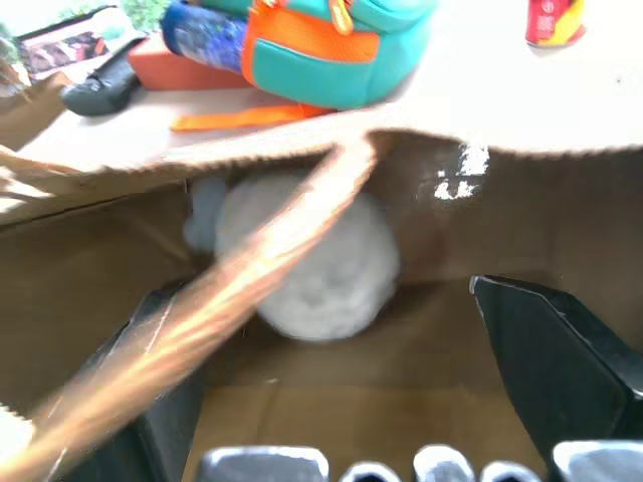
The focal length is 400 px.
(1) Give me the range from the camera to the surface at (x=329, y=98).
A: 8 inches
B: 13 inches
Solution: B: 13 inches
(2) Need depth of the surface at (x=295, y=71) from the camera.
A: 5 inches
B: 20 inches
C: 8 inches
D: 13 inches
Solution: D: 13 inches
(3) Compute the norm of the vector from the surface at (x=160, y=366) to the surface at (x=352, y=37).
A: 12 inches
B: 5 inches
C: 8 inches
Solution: A: 12 inches
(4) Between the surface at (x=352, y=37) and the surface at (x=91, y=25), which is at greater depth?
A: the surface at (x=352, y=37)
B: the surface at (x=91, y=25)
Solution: B: the surface at (x=91, y=25)
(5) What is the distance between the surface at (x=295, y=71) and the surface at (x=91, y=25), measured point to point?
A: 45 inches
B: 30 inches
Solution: B: 30 inches
